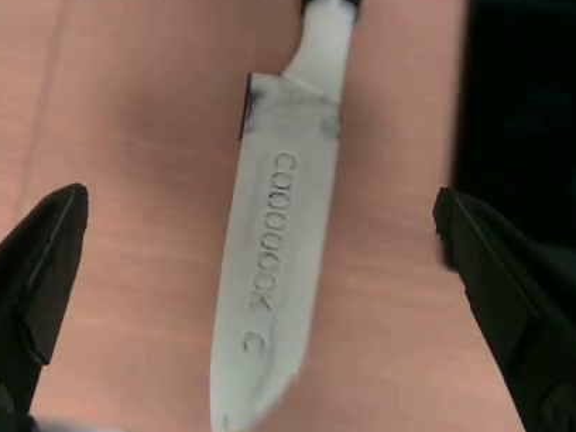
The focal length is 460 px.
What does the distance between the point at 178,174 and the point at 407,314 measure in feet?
0.408

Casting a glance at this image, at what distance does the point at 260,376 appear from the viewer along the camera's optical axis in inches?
7.72

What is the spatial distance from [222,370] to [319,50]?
0.493 ft

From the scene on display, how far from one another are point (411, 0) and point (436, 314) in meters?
0.155

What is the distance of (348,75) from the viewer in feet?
0.758

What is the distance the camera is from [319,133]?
0.210 m

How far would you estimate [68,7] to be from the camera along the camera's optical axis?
0.741 ft

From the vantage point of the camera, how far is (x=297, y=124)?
210 millimetres

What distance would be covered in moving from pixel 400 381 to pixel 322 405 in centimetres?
3.6

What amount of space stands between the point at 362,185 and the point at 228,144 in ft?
0.219

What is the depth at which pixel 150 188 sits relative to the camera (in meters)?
0.215

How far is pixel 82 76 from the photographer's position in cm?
22.1

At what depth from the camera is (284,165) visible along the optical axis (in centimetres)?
20.7

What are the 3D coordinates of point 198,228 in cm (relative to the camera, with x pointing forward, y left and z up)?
(21.4, 4.2, -0.6)

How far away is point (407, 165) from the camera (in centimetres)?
22.7

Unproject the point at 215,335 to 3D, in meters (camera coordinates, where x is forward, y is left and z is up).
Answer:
(0.201, 0.032, -0.053)

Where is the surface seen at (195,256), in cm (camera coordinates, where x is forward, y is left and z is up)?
(21.2, 4.3, -1.9)

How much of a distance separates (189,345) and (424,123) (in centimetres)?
15.3
